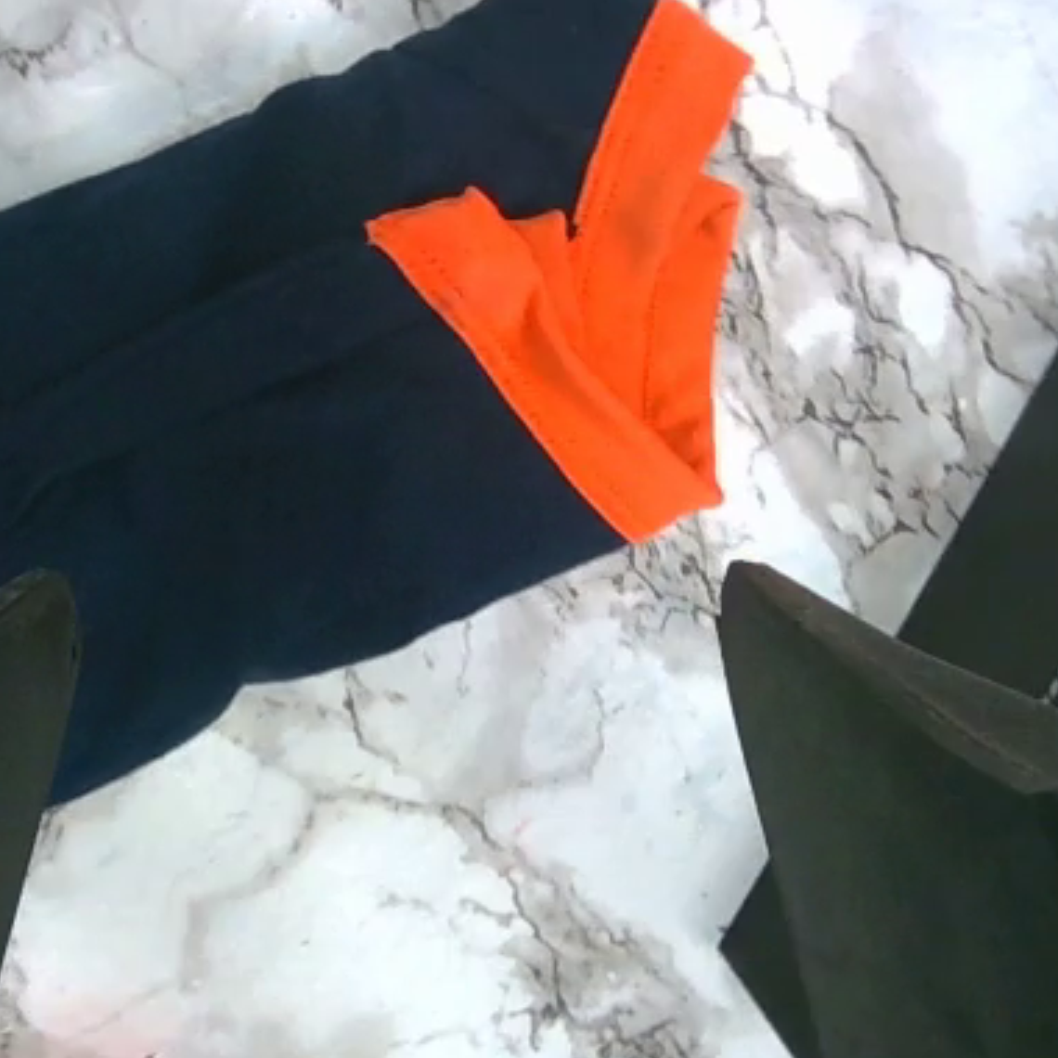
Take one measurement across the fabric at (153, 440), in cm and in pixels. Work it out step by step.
Actual span ≈ 9.6 cm
Edges: (42, 199), (263, 677)
Span in pixels = √((263 - 42)² + (677 - 199)²) = 527 px
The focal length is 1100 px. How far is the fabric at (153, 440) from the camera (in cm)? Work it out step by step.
Distance from the camera = focal length × actual span / span in pixels = 1100 × 9.6 / 527 = 20.0 cm
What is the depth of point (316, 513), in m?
0.206
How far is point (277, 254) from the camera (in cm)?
18.6
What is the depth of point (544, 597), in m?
0.240
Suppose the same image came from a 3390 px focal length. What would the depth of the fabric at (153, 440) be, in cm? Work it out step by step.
Distance from the camera = focal length × actual span / span in pixels = 3390 × 9.6 / 527 = 61.8 cm
